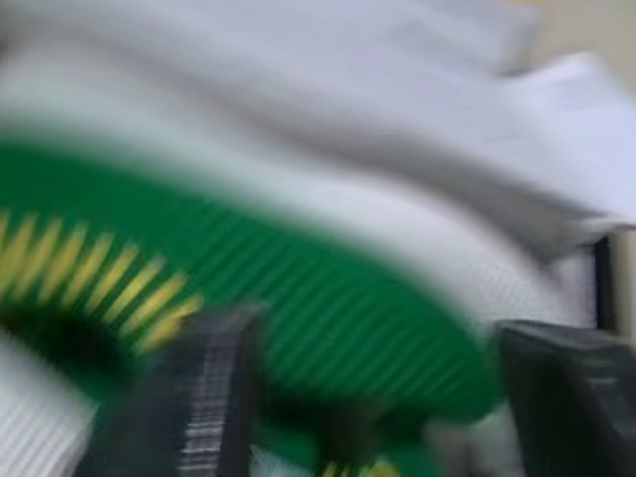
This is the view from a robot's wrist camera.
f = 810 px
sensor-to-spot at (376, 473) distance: 7 inches
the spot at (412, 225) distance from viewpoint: 7 inches
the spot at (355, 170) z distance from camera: 7 inches
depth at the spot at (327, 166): 7 inches
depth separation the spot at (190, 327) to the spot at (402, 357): 3 inches
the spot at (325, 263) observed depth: 7 inches
